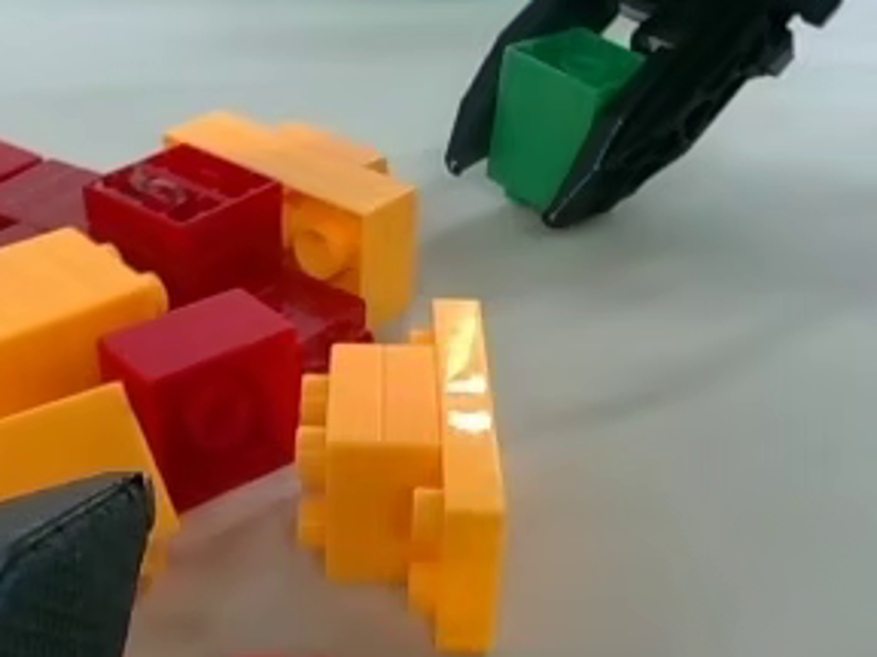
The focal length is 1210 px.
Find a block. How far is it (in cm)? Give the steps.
Location: (564, 123)
Endpoints: (497, 180), (591, 31)
Size in the image = √((591 - 497)² + (180 - 31)²) = 176 px
Real size ≈ 4.7 cm
Depth = focal length · real size / size in the image = 1210 · 4.7 / 176 = 32.3 cm
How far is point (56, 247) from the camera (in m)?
0.23
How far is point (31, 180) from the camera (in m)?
0.29
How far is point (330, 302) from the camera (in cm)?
25.4
